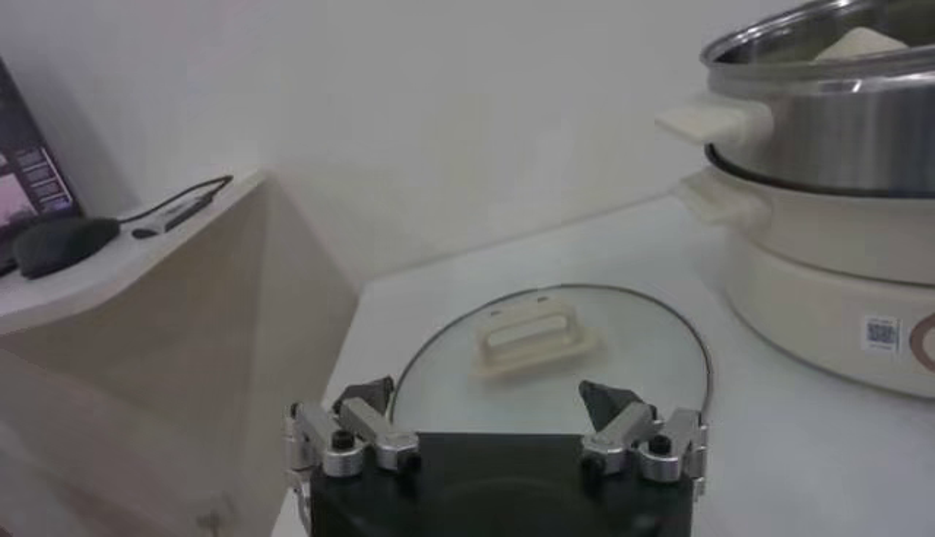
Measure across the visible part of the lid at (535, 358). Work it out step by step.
Actual span ≈ 28.1 cm
Edges: (412, 358), (707, 358)
Apparent span = 707 − 412 = 295 px
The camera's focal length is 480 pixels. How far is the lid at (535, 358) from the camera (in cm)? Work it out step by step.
Distance = focal length × actual span / apparent span = 480 × 28.1 / 295 = 45.7 cm
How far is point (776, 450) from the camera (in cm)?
30.7
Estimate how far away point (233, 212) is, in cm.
68.6
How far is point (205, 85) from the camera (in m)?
0.61
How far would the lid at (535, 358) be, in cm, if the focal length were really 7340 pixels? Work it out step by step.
Distance = focal length × actual span / apparent span = 7340 × 28.1 / 295 = 699.2 cm
